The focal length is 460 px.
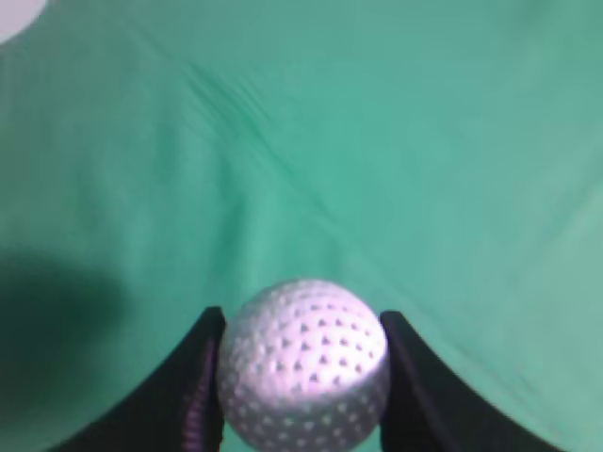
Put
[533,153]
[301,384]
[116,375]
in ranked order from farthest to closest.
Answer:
[533,153]
[116,375]
[301,384]

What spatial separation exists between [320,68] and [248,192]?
88 millimetres

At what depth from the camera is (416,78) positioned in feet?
0.915

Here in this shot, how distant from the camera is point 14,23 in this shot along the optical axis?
0.288 meters

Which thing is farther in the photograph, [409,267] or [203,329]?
[409,267]

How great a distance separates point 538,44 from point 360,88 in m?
0.111

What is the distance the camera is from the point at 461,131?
27.1 centimetres

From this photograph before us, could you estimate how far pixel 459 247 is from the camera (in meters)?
0.257

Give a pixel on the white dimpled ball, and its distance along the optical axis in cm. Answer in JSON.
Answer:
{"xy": [303, 363], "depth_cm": 8.8}

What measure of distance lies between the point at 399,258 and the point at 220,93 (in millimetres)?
143

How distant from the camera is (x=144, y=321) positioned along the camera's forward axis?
250mm

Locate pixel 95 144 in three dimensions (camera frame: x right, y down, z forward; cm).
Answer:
(-12.2, -3.8, 27.3)

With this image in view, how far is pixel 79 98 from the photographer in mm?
279

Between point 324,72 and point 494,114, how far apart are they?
0.103 meters

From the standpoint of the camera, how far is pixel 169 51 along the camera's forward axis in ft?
0.935

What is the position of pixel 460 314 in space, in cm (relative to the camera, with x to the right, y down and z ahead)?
(8.4, 5.7, 24.9)

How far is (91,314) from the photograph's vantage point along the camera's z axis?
251mm

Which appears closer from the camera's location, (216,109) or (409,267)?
(409,267)
